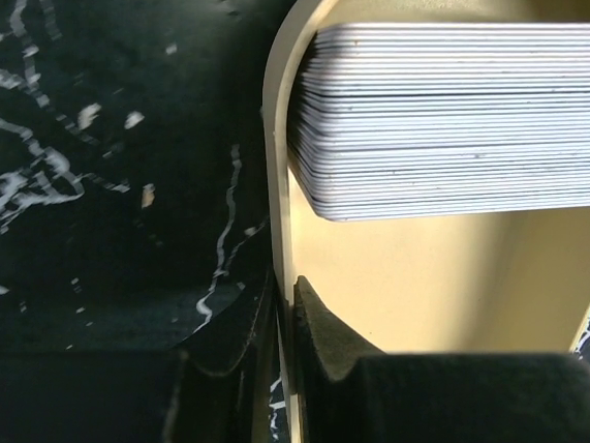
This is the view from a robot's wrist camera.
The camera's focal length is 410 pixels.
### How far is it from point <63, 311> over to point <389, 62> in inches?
Somewhere around 5.0 inches.

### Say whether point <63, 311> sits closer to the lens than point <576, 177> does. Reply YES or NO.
NO

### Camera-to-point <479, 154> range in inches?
Approximately 4.0 inches.

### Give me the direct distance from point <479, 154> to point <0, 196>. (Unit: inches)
5.1 inches or so.

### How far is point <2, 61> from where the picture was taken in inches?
About 3.9 inches.

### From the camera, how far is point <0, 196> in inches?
Estimated at 4.4 inches.

